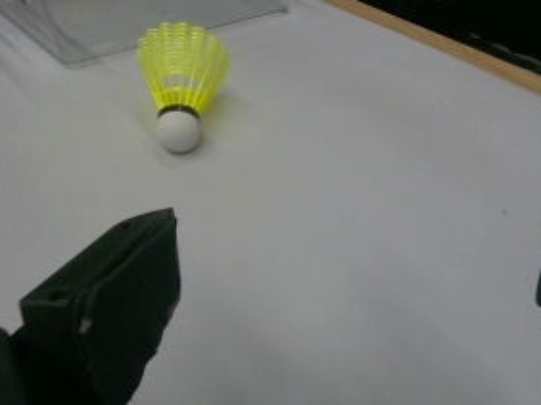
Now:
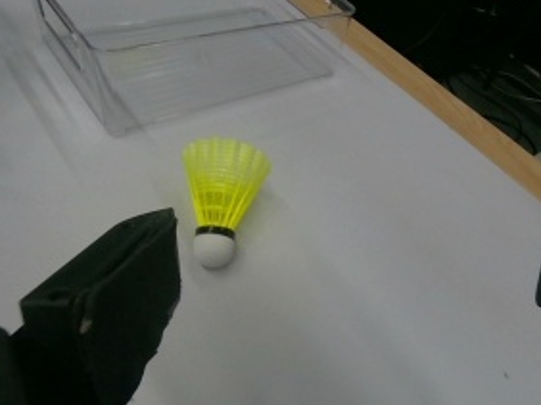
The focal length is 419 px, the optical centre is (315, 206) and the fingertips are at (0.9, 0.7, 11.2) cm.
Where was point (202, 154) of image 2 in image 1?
[153, 42]
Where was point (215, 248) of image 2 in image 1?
[179, 124]
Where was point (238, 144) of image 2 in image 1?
[189, 27]
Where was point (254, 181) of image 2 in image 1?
[211, 65]
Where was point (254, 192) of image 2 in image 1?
[214, 79]
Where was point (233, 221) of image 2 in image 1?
[195, 102]
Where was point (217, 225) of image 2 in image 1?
[179, 104]
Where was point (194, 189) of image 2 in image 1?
[151, 79]
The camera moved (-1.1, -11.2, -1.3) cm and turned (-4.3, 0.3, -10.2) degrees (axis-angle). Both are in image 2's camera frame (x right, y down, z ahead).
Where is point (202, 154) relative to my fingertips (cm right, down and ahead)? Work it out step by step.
In image 1: (153, 42)
Lens distortion: small
Corrected for the turn = (153, 42) rotated by (4.3, -0.3, 10.2) degrees = (180, -23)
Disparity in y = -23 - 154 = -177 px
Pixels from centre = -23 - 206 = -229 px
Depth = (focal length × move down - pixels from centre × move ahead) / disparity = (419 × (-11.2) - (-229) × (-1.3)) / (-177) = (-4692.8 - 297.7) / (-177) = -4990.5 / (-177) = 28.2 cm
Right of the camera = (x - centre x) × depth / focal length = (202 - 315) × 28.2 / 419 = -7.6 cm
Down from the camera = (y - centre y) × depth / focal length = (154 - 206) × 28.2 / 419 = -3.5 cm
From the fingertips = (right, down, depth) - fingertips = (-7.6, -3.5, 28.2) - (0.9, 0.7, 11.2) = (-8.5, -4.2, 17.0) cm
Between the fingers? no
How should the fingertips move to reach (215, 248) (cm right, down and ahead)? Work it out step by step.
In image 1: (179, 124)
Lens distortion: small
Corrected for the turn = (179, 124) rotated by (4.3, -0.3, 10.2) degrees = (194, 67)
Disparity in y = 67 - 248 = -181 px
Pixels from centre = 67 - 206 = -139 px
Depth = (focal length × move down - pixels from centre × move ahead) / disparity = (419 × (-11.2) - (-139) × (-1.3)) / (-181) = (-4692.8 - 180.7) / (-181) = -4873.5 / (-181) = 26.9 cm
Right of the camera = (x - centre x) × depth / focal length = (215 - 315) × 26.9 / 419 = -6.4 cm
Down from the camera = (y - centre y) × depth / focal length = (248 - 206) × 26.9 / 419 = 2.7 cm
From the fingertips = (right, down, depth) - fingertips = (-6.4, 2.7, 26.9) - (0.9, 0.7, 11.2) = (-7.3, 2.0, 15.7) cm
Between the fingers? no
